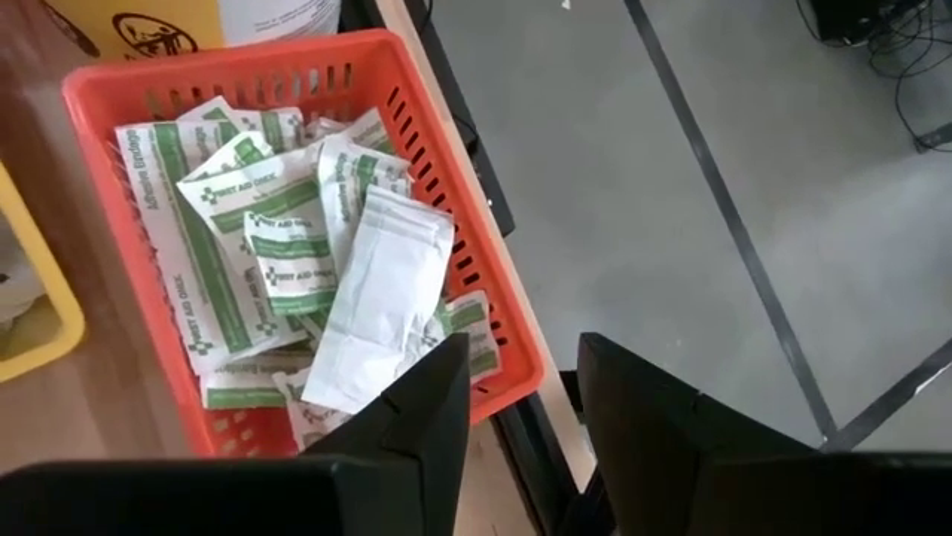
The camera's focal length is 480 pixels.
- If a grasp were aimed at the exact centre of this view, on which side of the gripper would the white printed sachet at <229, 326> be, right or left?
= left
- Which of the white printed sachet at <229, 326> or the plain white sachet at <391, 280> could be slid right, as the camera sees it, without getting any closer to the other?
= the plain white sachet
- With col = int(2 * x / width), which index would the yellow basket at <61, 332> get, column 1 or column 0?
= column 0
